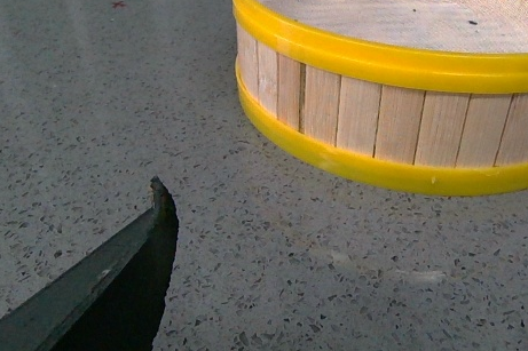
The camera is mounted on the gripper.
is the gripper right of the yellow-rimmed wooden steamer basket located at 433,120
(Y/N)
N.
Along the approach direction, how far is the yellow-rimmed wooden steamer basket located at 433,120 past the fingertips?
About 0.082 metres, forward only.
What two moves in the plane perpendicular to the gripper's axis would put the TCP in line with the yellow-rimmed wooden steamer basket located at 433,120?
Go 0.036 metres to the right and 0.023 metres down.
